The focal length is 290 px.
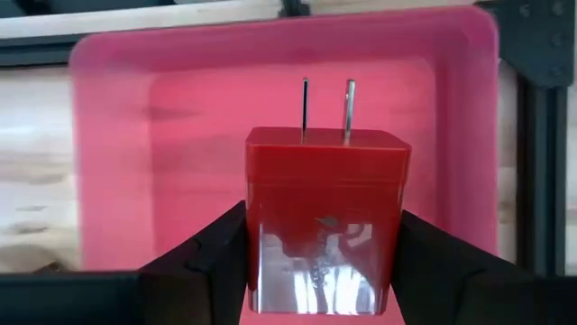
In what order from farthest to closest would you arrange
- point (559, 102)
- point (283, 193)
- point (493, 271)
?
point (559, 102)
point (283, 193)
point (493, 271)

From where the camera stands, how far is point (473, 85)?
0.177 meters

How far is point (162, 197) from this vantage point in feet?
0.837

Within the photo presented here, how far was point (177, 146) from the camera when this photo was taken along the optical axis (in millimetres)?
251

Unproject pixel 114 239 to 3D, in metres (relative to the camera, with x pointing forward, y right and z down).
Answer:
(0.214, -0.129, 0.056)

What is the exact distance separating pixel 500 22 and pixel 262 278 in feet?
0.744

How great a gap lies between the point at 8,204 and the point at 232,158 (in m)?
0.224

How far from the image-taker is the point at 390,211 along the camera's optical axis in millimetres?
80

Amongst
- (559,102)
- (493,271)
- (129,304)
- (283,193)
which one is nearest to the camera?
(129,304)

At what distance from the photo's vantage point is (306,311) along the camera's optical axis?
3.46 inches

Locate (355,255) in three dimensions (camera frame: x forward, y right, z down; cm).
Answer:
(8.3, 1.9, 2.6)

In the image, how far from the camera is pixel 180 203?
0.831 ft

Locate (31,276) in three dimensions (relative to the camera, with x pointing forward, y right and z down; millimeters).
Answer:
(36, -32, 14)

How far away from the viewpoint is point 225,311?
0.074 m

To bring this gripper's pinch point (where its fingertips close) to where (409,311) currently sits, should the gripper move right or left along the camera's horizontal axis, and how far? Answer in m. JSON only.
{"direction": "right", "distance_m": 0.023}

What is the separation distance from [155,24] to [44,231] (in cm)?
21.7

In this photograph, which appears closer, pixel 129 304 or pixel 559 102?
pixel 129 304

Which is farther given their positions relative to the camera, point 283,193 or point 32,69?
point 32,69

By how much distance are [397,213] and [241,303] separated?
5.4 cm

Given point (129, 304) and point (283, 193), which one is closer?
point (129, 304)

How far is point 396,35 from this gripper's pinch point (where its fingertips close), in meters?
0.136

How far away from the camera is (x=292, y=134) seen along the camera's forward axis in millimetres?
90

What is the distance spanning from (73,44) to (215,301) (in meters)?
0.281

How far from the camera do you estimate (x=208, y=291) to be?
6.2 centimetres

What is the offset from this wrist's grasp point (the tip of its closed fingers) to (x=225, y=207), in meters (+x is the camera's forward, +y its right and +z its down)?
(0.140, -0.064, 0.018)

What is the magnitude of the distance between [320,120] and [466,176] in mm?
111

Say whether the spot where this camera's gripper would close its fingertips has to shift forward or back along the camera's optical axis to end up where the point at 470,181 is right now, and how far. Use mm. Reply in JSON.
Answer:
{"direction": "forward", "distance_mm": 77}
